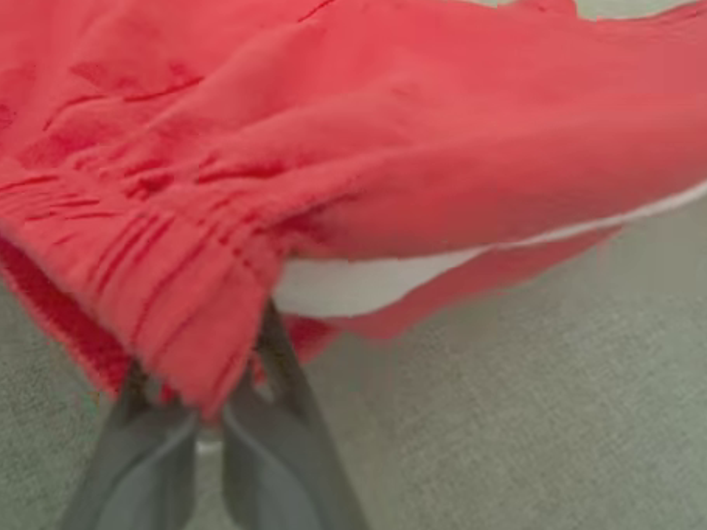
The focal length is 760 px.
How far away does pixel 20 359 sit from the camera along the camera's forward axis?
0.514 feet

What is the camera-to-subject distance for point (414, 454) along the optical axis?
19.7 cm

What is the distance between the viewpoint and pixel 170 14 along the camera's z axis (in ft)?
0.751

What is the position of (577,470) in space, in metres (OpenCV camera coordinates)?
(0.061, 0.057, 0.222)

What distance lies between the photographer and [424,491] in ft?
0.627

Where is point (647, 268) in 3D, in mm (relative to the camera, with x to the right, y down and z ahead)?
(105, 2, 301)

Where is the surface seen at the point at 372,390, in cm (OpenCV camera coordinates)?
(0.4, 3.3, 20.1)

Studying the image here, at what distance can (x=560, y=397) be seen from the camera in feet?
0.775

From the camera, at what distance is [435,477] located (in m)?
0.196

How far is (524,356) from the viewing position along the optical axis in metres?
0.239

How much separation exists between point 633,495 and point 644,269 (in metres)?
0.099

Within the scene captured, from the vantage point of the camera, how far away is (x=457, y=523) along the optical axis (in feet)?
0.626

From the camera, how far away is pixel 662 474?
0.237 metres
